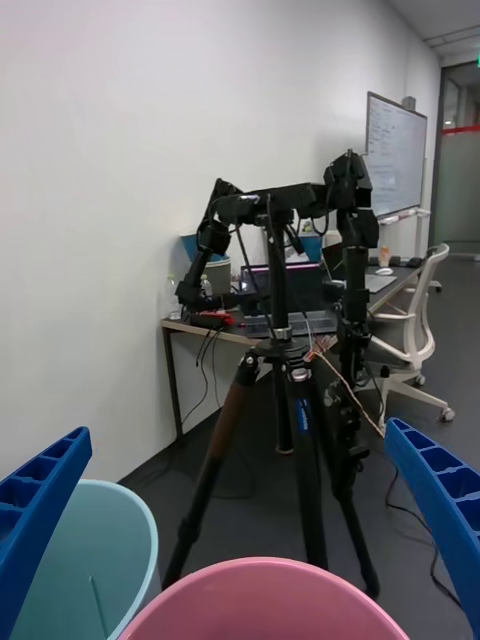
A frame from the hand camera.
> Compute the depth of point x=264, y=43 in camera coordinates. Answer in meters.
2.129 m, roughly.
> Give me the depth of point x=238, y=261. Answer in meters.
Roughly 2.173 m.
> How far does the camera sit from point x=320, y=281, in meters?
About 1.741 m.
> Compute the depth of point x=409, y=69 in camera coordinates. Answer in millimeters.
That's 4091 mm.
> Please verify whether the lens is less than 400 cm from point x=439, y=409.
Yes
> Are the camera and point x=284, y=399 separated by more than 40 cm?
Yes
